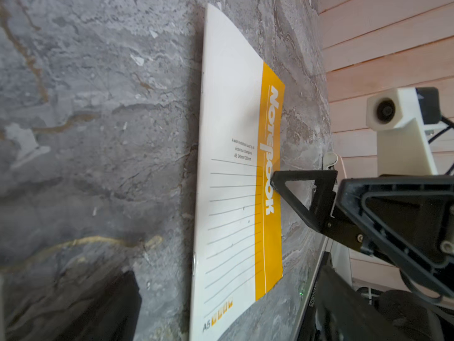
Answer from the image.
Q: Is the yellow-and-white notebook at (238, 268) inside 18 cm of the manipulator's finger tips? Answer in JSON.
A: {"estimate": true}
